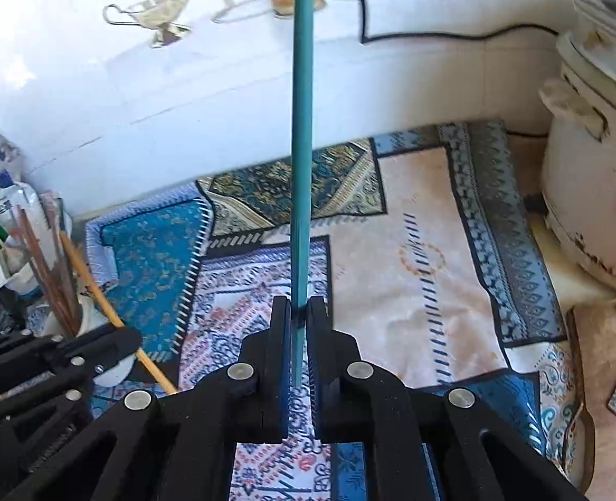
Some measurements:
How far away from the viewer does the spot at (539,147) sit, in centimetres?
33.9

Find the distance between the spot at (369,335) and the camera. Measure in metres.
0.308

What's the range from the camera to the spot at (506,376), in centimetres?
23.3

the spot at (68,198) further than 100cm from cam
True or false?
False.

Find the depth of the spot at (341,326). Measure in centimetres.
31.9

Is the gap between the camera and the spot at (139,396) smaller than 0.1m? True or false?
True.

